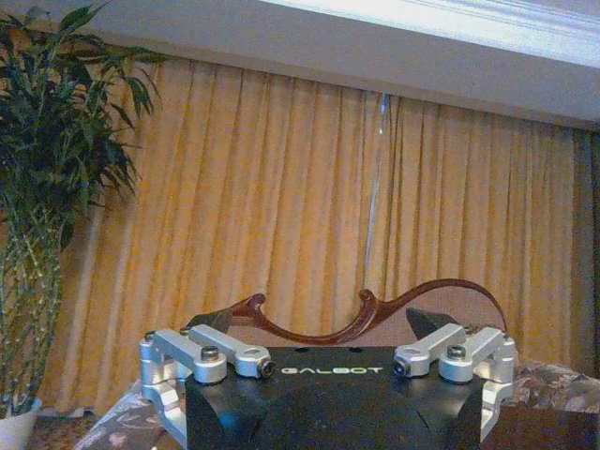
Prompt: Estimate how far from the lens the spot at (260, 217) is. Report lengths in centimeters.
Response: 240.5 cm.

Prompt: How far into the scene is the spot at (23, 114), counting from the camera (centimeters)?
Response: Looks like 148.3 cm.

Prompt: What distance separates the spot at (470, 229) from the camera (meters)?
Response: Its depth is about 2.638 m.

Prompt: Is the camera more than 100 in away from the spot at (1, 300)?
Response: No

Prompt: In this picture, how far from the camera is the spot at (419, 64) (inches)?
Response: Roughly 83.2 in.

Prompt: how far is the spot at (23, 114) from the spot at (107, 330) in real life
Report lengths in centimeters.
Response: About 127.9 cm, straight-line.

